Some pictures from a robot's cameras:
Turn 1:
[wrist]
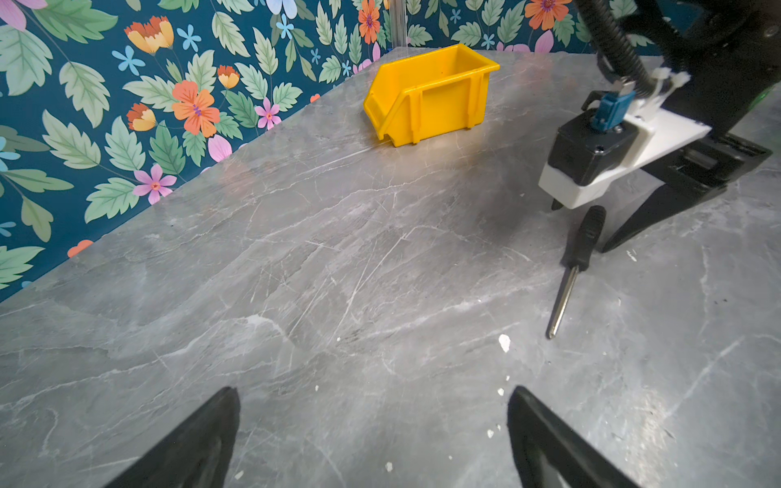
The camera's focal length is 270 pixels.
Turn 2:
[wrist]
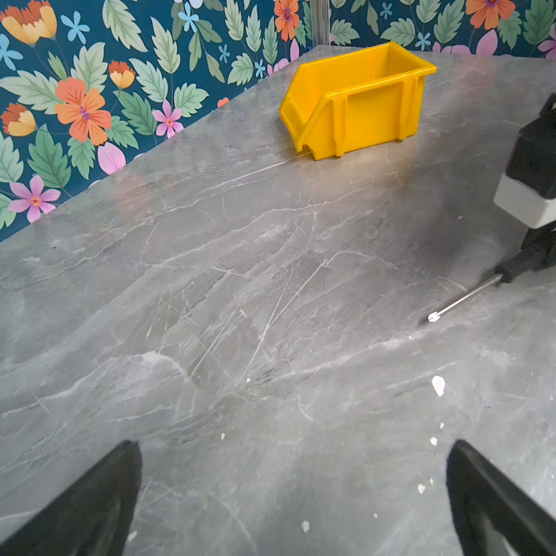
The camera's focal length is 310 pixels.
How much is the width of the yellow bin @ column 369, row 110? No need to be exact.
~19 cm
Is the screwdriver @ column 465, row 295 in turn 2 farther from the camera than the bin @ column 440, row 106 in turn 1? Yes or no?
No
